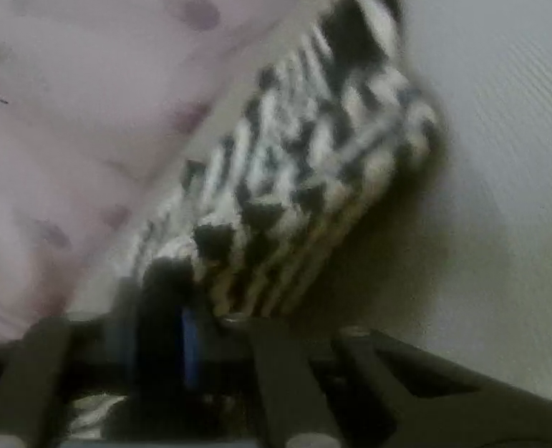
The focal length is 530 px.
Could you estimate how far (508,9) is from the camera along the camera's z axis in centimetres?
26.0

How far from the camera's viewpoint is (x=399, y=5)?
1.263ft

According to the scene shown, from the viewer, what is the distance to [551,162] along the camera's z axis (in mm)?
196

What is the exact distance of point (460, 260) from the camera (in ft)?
0.72

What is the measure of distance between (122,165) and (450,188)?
25.66 inches

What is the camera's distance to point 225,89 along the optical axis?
74.5 cm

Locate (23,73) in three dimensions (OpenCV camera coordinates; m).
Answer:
(-0.348, -0.210, 0.670)

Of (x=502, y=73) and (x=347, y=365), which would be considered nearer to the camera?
(x=347, y=365)

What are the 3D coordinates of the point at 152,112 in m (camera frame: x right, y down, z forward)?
(-0.179, -0.163, 0.758)

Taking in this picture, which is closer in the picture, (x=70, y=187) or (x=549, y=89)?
(x=549, y=89)

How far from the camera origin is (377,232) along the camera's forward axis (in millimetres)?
279

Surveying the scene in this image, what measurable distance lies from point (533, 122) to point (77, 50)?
0.64m

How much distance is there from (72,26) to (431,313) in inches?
25.19

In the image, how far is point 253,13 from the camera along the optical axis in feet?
2.20

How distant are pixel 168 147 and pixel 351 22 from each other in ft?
1.51

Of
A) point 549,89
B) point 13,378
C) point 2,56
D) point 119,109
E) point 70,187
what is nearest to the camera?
point 13,378

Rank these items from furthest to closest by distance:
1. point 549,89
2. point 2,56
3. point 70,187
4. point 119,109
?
point 70,187 > point 119,109 > point 2,56 > point 549,89

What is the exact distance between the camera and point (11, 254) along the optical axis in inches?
37.01

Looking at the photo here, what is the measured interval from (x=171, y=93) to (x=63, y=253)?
1.424ft

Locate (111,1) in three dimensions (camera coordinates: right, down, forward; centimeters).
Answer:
(-21.2, -29.6, 64.7)

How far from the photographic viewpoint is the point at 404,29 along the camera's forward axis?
36.2cm

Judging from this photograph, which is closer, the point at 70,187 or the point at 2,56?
the point at 2,56

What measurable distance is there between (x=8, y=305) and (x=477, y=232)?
0.99 metres
